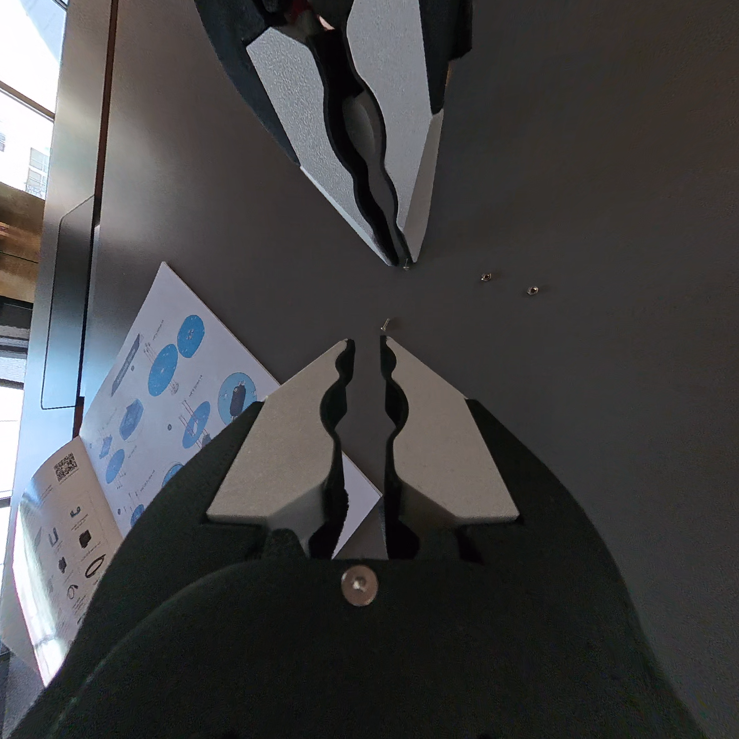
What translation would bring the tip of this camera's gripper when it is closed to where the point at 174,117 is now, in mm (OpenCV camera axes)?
(-193, -235, 154)

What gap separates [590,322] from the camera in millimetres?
130

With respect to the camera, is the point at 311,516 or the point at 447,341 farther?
the point at 447,341

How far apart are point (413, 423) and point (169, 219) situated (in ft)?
1.068

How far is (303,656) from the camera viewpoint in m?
0.043

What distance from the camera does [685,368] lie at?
0.115 m

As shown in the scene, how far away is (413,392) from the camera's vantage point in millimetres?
99

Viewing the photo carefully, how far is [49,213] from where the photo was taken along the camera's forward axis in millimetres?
444

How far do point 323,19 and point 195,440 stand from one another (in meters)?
0.253

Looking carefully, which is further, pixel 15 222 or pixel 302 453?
pixel 15 222

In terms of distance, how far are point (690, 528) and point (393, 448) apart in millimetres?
117

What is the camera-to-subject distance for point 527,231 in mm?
146

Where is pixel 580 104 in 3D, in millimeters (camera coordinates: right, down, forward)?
(95, -120, 140)

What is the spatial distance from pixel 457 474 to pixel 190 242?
29.9 centimetres

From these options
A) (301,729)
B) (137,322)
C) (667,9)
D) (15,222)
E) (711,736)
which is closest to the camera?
(301,729)

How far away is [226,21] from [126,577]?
17.2 centimetres

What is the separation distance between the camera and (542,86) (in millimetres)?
149

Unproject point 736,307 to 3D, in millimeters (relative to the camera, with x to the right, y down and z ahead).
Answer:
(131, -22, 110)

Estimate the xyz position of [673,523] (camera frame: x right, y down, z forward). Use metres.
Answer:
(0.110, 0.056, 0.112)

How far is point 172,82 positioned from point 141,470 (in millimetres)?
381

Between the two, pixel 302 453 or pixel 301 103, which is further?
pixel 301 103

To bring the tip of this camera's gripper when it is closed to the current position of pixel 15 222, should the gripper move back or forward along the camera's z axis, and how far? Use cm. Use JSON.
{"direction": "forward", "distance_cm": 203.3}

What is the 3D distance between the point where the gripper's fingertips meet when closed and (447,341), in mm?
41

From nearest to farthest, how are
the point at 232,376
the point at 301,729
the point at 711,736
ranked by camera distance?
the point at 301,729 → the point at 711,736 → the point at 232,376

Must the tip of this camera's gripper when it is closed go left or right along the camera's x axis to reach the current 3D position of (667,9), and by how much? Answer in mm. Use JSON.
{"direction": "right", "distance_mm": 124}

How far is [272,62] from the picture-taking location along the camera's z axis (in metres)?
0.117

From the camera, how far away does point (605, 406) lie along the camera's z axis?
0.410 feet
